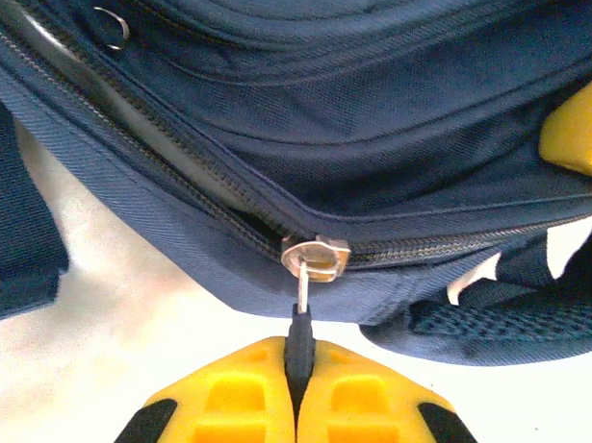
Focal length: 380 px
Camera distance of the point at column 450, row 149 in centimeters? Reply in plain English. Answer: It's 12.0cm away.
distance from camera to the point at column 464, row 239 in centimeters? Reply in plain English. Answer: About 9.6cm from the camera.
The point at column 68, row 381 closer than the point at column 329, row 393? True or false? Answer: False
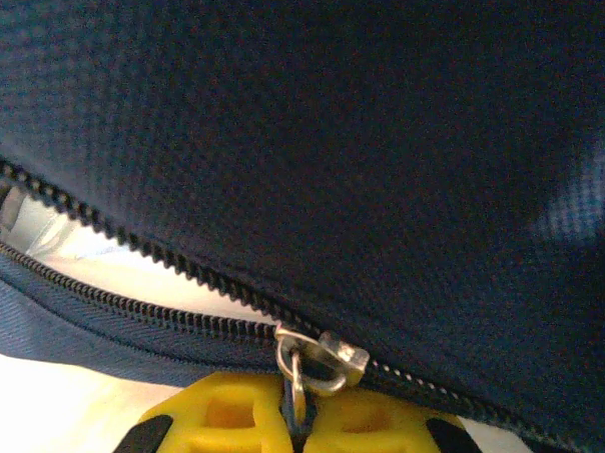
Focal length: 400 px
Camera distance of the point at column 402, row 382 in centimeters? Reply in plain English. Answer: It's 6.7cm away.
distance from camera to the point at column 261, row 257 in centimeters? Reply in plain English. Answer: About 6.4cm from the camera.
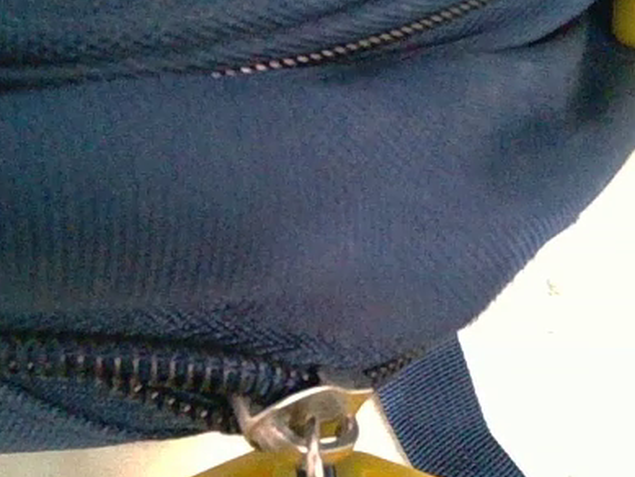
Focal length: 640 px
Camera distance of the point at column 221, row 322 in centimeters? Reply in plain English. Answer: It's 9.6cm away.
distance from camera to the point at column 593, row 208 in centimeters? Reply in plain English. Answer: About 17.7cm from the camera.
